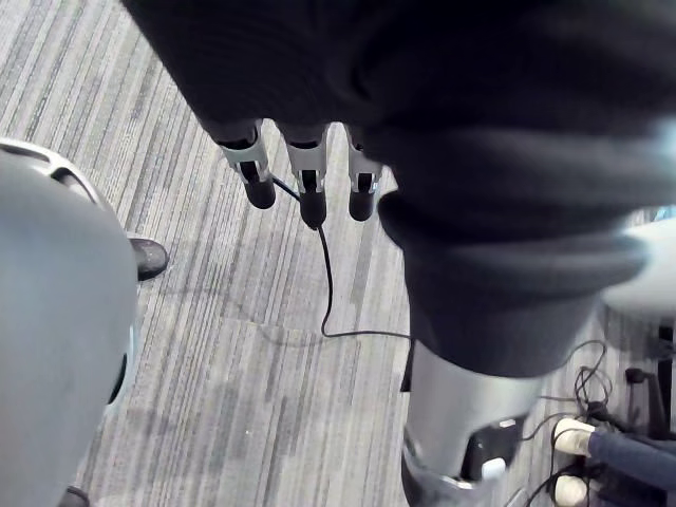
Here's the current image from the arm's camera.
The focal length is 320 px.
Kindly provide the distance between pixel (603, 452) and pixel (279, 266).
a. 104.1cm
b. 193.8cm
a
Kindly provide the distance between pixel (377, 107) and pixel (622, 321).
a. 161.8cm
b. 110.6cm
a
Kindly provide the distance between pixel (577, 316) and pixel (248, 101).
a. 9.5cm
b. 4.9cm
a
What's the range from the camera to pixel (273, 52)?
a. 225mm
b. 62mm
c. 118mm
b
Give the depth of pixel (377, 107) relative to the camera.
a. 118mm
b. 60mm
b
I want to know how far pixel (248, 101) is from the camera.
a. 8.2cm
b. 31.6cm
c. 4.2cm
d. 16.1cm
a
